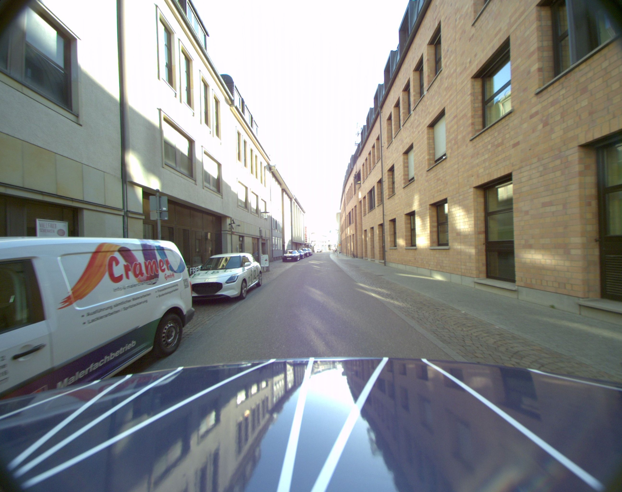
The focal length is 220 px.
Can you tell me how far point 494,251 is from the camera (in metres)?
7.17

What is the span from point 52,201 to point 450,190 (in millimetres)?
12179

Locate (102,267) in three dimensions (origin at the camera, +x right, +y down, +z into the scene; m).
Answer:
(-2.42, 0.22, 2.52)

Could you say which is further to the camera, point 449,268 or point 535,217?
point 449,268

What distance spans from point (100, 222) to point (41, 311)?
580cm

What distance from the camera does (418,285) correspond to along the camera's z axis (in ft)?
31.4

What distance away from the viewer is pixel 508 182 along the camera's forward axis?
21.1 feet

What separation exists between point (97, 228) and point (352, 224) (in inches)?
1167

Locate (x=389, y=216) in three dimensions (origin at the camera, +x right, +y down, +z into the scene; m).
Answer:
(5.76, -2.39, 16.22)

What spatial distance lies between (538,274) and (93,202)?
11.7 m

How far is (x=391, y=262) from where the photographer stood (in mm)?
16227

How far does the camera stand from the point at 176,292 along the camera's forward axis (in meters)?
3.63

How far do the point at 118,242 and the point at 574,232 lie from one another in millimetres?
11678

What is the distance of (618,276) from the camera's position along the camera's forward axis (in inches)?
166

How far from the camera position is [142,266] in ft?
10.2

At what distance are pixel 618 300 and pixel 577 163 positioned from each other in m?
2.78

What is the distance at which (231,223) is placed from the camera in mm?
15596

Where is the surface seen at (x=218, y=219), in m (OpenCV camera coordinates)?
(-6.25, -1.90, 14.54)

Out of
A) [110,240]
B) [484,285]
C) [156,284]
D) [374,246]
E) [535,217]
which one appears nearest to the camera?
[156,284]

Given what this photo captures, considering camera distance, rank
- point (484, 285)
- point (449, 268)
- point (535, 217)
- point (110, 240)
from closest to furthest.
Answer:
point (535, 217)
point (110, 240)
point (484, 285)
point (449, 268)

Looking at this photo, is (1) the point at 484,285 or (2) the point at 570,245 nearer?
(2) the point at 570,245

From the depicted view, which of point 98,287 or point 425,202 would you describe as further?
point 425,202

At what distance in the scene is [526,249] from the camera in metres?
5.65
